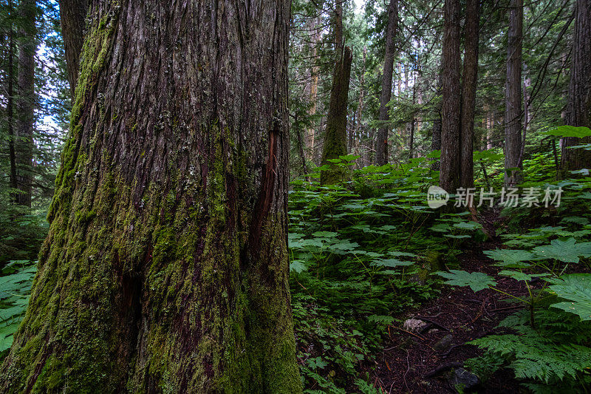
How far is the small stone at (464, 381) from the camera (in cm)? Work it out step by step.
Edge pixels: (449, 380), (479, 380)
True size ≈ 23.5 cm
Size in the image = 479 − 449 = 30 px
Focal length ≈ 270 px
Depth = focal length × true size / size in the image = 270 × 23.5 / 30 = 211.5 cm
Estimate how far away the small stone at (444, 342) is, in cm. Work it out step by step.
Edge pixels: (435, 350), (452, 335)
True size ≈ 21.5 cm
Size in the image = √((452 − 435)² + (350 − 335)²) = 23 px
Depth = focal length × true size / size in the image = 270 × 21.5 / 23 = 252.4 cm
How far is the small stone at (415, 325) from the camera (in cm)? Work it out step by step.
Edge pixels: (404, 321), (425, 326)
True size ≈ 23.3 cm
Size in the image = √((425 − 404)² + (326 − 321)²) = 22 px
Depth = focal length × true size / size in the image = 270 × 23.3 / 22 = 286.0 cm
